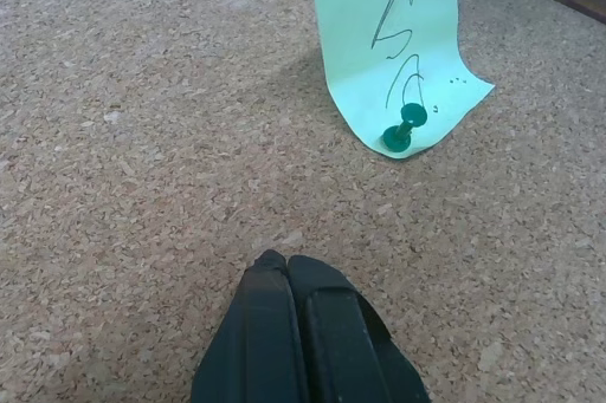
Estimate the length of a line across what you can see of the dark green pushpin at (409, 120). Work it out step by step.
Real span: about 1.4 cm
Opposite edges: (389, 149), (421, 105)
Span in pixels = sqrt((421 - 389)^2 + (149 - 105)^2) = 54 px
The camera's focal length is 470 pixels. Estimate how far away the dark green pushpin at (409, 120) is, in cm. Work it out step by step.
Distance from the camera = focal length * real span / span in pixels = 470 * 1.4 / 54 = 12.2 cm
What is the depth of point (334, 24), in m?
0.124
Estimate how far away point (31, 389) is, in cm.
8.9
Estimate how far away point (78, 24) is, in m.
0.149
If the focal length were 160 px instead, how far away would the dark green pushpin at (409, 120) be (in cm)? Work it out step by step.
Distance from the camera = focal length * real span / span in pixels = 160 * 1.4 / 54 = 4.1 cm
